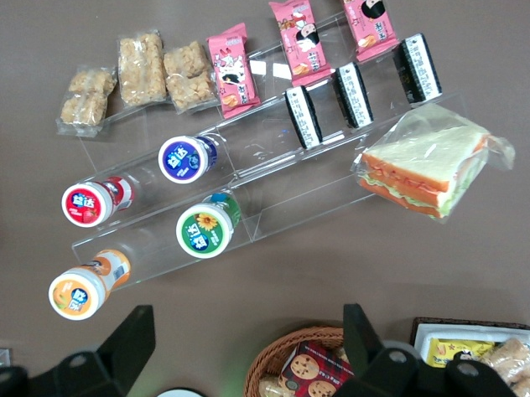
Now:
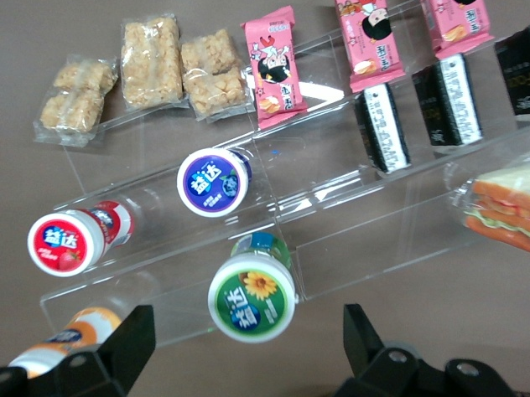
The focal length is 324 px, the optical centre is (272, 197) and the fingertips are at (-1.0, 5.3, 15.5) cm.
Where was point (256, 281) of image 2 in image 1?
[204, 219]
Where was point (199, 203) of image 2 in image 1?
[174, 174]
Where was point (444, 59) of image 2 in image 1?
[346, 66]
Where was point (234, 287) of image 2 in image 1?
[191, 223]
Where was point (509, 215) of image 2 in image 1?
[379, 175]
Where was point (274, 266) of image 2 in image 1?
[215, 210]
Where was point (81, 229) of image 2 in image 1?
[97, 194]
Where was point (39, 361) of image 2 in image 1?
[76, 273]
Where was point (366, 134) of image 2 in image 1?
[292, 122]
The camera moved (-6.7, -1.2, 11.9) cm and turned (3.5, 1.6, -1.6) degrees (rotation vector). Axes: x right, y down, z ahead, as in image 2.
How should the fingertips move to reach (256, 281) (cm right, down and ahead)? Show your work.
Match in image 1: (204, 219)
Lens distortion: small
With the camera's turn undone = (204, 219) rotated by (-3.5, -1.6, 1.6) degrees = (193, 237)
Disparity in x = 193 − 256 = -63 px
Pixels from centre = 193 − 272 = -79 px
Depth = (focal length × move right − pixels from centre × move ahead) / disparity = (324 × (-6.7) − (-79) × 11.9) / (-63) = (-2170.8 − (-940.1)) / (-63) = -1230.7 / (-63) = 19.5 cm
Right of the camera = (x − centre x) × depth / focal length = (256 − 272) × 19.5 / 324 = -1.0 cm
Down from the camera = (y − centre y) × depth / focal length = (281 − 197) × 19.5 / 324 = 5.1 cm
From the fingertips = (right, down, depth) − fingertips = (-1.0, 5.1, 19.5) − (-1.0, 5.3, 15.5) = (0.0, -0.2, 4.0) cm
Would the fingertips close on that exact spot? no
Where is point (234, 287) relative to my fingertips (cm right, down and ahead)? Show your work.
Match in image 1: (191, 223)
Lens distortion: small
With the camera's turn undone = (191, 223) rotated by (-3.5, -1.6, 1.6) degrees = (180, 241)
Disparity in x = 180 − 234 = -54 px
Pixels from centre = 180 − 272 = -92 px
Depth = (focal length × move right − pixels from centre × move ahead) / disparity = (324 × (-6.7) − (-92) × 11.9) / (-54) = (-2170.8 − (-1094.8)) / (-54) = -1076 / (-54) = 19.9 cm
Right of the camera = (x − centre x) × depth / focal length = (234 − 272) × 19.9 / 324 = -2.3 cm
Down from the camera = (y − centre y) × depth / focal length = (287 − 197) × 19.9 / 324 = 5.5 cm
From the fingertips = (right, down, depth) − fingertips = (-2.3, 5.5, 19.9) − (-1.0, 5.3, 15.5) = (-1.3, 0.2, 4.4) cm
Would the fingertips close on that exact spot? no
